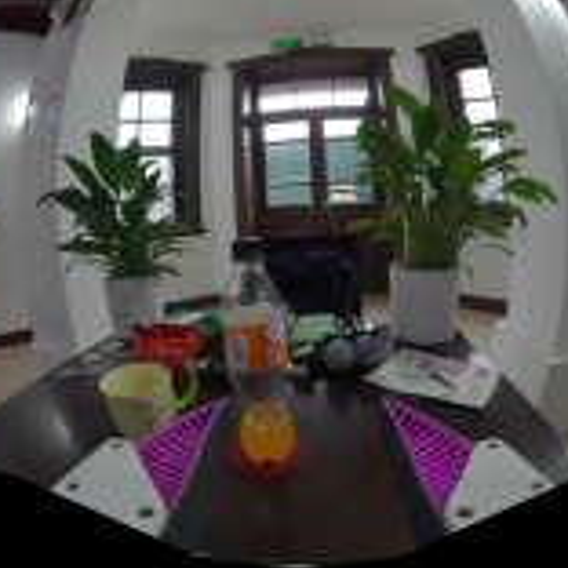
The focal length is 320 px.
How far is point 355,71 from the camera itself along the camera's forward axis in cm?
307.2

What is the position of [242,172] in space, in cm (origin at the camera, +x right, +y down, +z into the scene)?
(-46.1, -119.2, 326.7)

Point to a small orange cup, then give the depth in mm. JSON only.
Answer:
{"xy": [267, 435], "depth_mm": 298}

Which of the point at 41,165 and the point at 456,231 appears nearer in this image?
the point at 456,231

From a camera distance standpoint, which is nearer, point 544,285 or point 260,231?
point 544,285

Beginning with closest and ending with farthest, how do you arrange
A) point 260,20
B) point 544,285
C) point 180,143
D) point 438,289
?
1. point 438,289
2. point 544,285
3. point 260,20
4. point 180,143

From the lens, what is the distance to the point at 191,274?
348.8 centimetres

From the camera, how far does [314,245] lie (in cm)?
116.1

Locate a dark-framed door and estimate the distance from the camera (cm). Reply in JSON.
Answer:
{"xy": [311, 147], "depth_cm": 341.0}

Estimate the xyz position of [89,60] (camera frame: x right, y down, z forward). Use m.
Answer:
(-1.038, -1.147, 1.070)

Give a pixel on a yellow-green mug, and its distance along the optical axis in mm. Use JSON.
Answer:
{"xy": [140, 398], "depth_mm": 305}

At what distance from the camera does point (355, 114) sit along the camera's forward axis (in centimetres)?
322.4

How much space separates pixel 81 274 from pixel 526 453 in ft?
5.376

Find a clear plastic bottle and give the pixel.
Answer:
(256, 336)

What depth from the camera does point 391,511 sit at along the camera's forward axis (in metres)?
0.226

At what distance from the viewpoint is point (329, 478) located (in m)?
0.287

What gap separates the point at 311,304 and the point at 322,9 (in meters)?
2.976

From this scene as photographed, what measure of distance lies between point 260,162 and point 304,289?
280.9 cm

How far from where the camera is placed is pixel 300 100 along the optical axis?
10.812 feet

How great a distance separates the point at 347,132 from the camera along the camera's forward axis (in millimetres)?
3292

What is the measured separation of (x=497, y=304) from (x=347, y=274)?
8.370 feet
